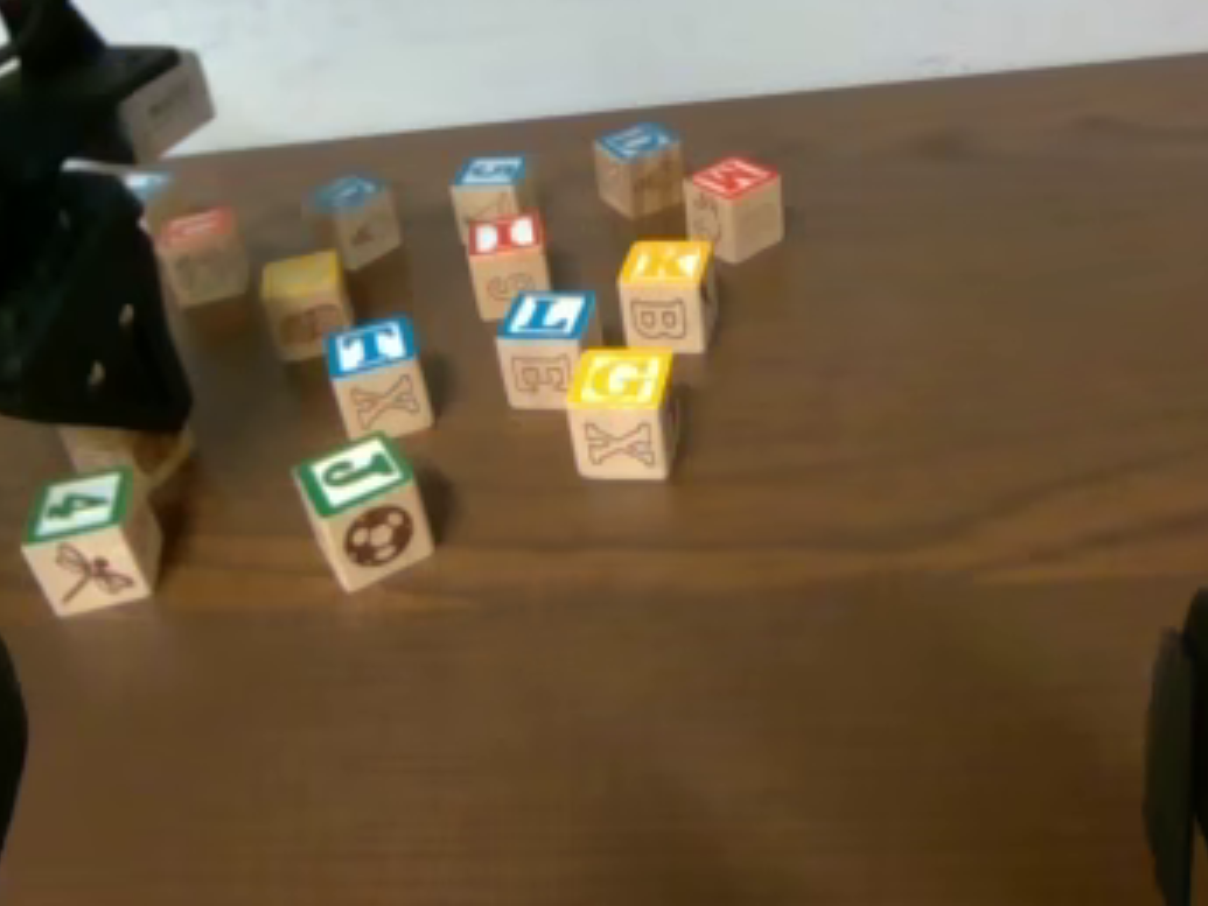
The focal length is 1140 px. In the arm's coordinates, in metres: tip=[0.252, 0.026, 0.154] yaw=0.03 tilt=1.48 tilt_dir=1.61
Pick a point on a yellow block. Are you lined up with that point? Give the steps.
Yellow block: at (625, 376)
Spot straight below the gripper: below the image
Error right in the image: about -0.002 m
Error up in the image: about 0.231 m
Image right, in the arm's axes = (cos(yaw), sin(yaw)) = (cos(0.03), sin(0.03)) = (1.000, 0.030)
Image up, in the arm's axes = (-sin(yaw), cos(yaw)) = (-0.030, 1.000)
Move = error right * image right + error up * image up = -0.002 * (1.000, 0.030) + 0.231 * (-0.030, 1.000) = (-0.009, 0.231) m
Target = tip + move = (0.252, 0.026) + (-0.009, 0.231) = (0.243, 0.257) m
Distance to move = sqrt((-0.009)^2 + 0.231^2) = 0.231 m
Lined up (within 0.02 m)? 0.231 >= 0.02, so no
